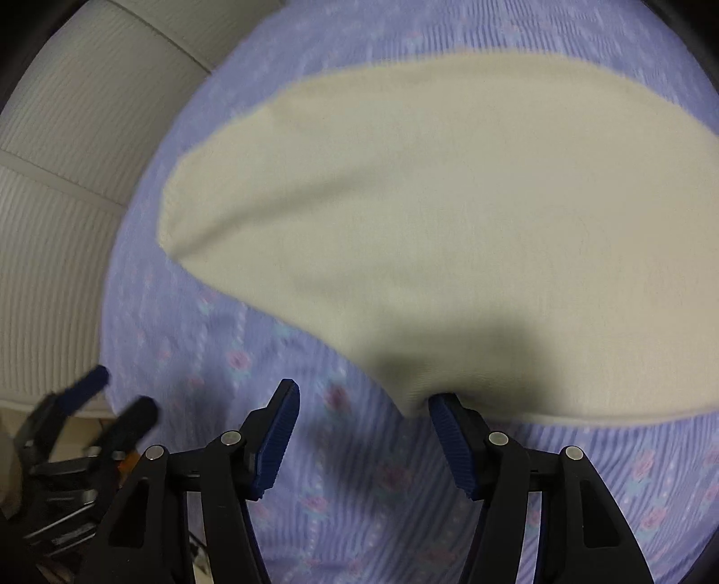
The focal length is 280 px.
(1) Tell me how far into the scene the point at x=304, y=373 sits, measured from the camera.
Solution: 16.7 cm
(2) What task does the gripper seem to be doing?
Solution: Handling cloth, perhaps to fold it
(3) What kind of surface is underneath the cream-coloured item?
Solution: It is a purple fabric cover with a pattern of small pink flowers.
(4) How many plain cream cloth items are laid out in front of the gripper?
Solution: There is one plain cream cloth item.
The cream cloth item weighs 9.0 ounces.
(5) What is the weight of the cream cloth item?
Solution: 9.0 ounces
